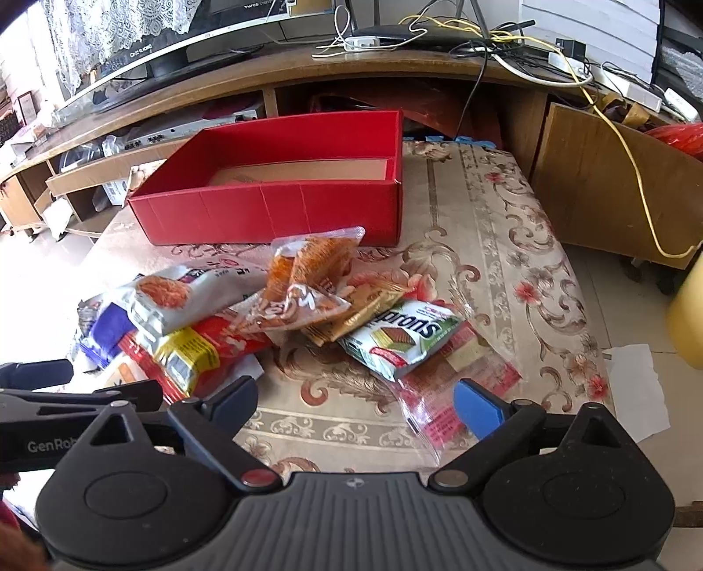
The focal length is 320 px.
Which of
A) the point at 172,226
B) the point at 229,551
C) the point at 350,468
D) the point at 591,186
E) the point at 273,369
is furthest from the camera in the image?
the point at 591,186

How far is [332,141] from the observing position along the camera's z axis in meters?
0.39

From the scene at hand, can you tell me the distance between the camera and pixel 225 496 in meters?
0.05

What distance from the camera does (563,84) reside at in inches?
11.77

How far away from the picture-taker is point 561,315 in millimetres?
231

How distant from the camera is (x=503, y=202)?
0.32m

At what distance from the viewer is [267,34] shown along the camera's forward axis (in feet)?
1.97

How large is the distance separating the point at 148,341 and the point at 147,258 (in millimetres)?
172

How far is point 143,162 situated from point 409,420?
1.921 feet

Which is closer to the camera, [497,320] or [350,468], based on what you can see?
[350,468]

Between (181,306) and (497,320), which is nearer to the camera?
(181,306)

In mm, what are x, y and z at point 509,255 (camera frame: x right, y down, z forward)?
(142, -45, 273)

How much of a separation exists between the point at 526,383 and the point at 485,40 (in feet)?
1.78

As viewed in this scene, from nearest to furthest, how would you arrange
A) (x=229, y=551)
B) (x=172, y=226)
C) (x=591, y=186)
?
(x=229, y=551) < (x=172, y=226) < (x=591, y=186)

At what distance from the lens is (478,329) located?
232 mm

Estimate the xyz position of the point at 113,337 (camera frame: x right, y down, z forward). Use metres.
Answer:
(-0.211, 0.029, 0.229)

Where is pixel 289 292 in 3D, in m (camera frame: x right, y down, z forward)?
(-0.041, -0.008, 0.208)

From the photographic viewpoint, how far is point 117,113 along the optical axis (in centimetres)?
41.7

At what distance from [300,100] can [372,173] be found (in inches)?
8.62

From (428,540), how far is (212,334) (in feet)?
0.63

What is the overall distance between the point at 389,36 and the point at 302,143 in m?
0.26

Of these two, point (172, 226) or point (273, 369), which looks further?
point (172, 226)

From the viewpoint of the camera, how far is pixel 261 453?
19.0 centimetres
